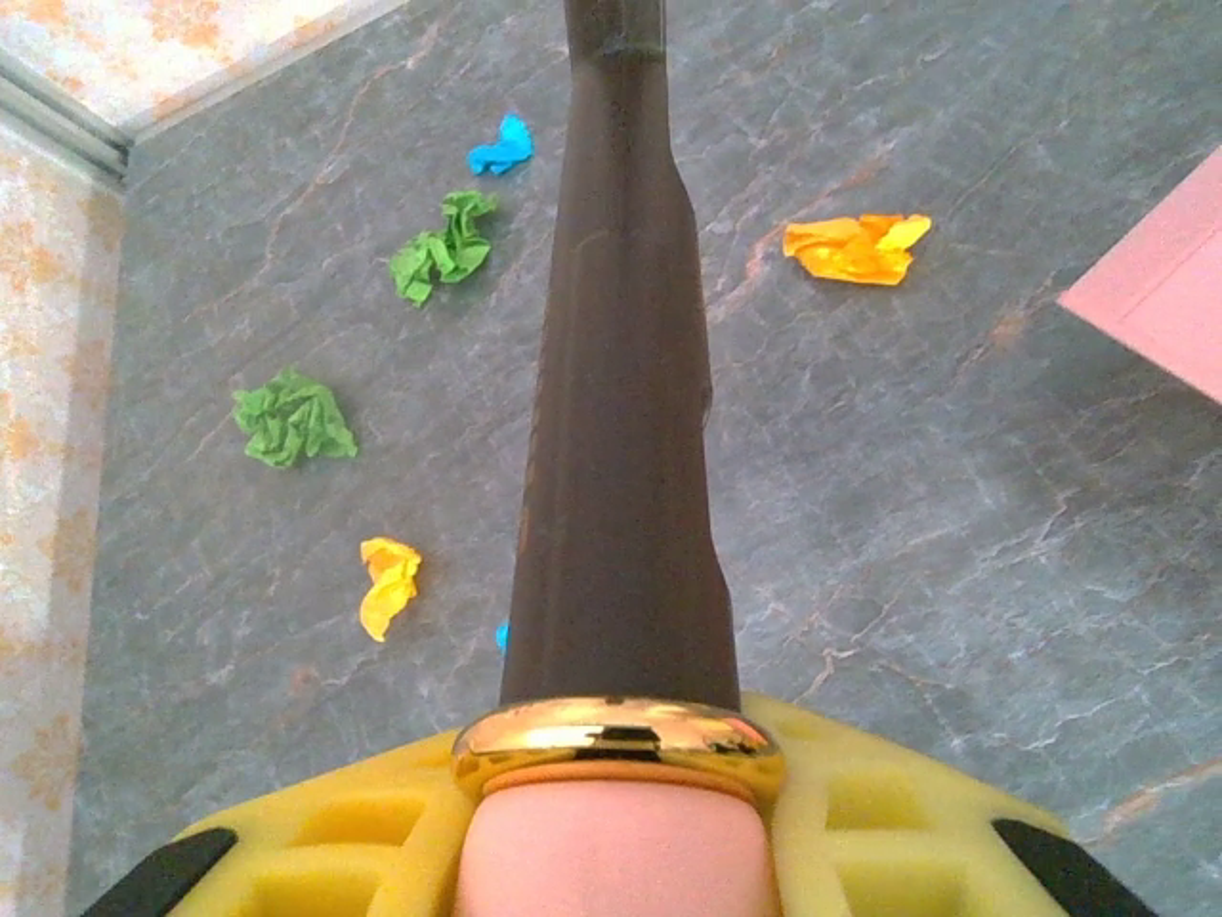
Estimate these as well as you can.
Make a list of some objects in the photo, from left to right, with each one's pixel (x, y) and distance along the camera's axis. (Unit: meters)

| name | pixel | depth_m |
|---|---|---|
| green crumpled paper | [293, 415] | 0.413 |
| yellow crumpled paper | [392, 566] | 0.375 |
| green crumpled paper | [455, 253] | 0.405 |
| blue crumpled paper | [514, 146] | 0.422 |
| yellow crumpled paper | [871, 249] | 0.318 |
| pink box | [1158, 291] | 0.205 |

